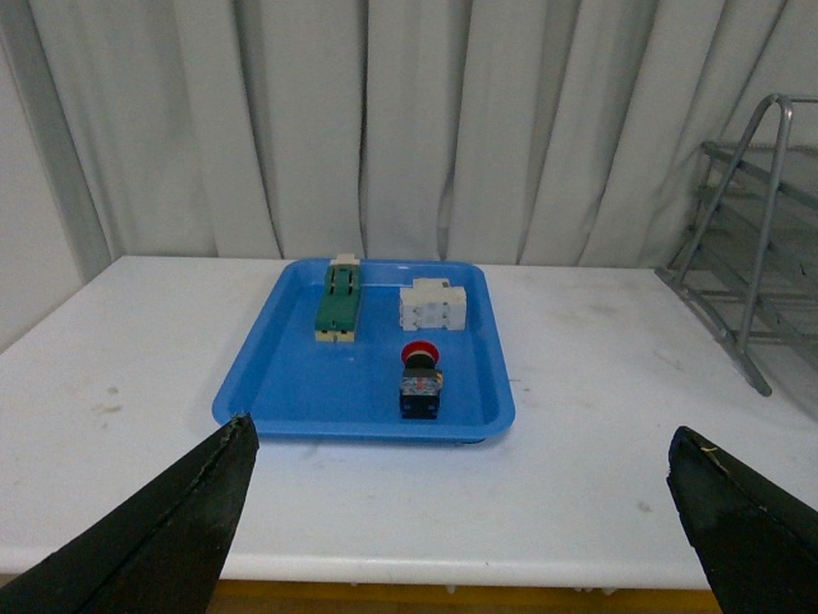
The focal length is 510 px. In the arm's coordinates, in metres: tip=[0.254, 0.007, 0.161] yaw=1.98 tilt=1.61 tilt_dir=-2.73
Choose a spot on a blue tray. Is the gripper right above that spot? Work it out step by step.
Blue tray: pixel (275, 384)
Going straight down, the gripper lands: below the picture
Error right in the picture ~ -0.136 m
Error up in the picture ~ 0.336 m
Picture right, in the arm's axes = (cos(yaw), sin(yaw)) = (cos(1.98), sin(1.98)) = (-0.398, 0.917)
Picture up, in the arm's axes = (-sin(yaw), cos(yaw)) = (-0.917, -0.398)
Move = error right * picture right + error up * picture up = -0.136 * (-0.398, 0.917) + 0.336 * (-0.917, -0.398) = (-0.254, -0.258) m
Goal = tip + move = (0.254, 0.007) + (-0.254, -0.258) = (0.000, -0.251) m
Length of the move = sqrt((-0.254)**2 + (-0.258)**2) = 0.362 m
Lined up (within 0.02 m)? 0.362 >= 0.02, so no
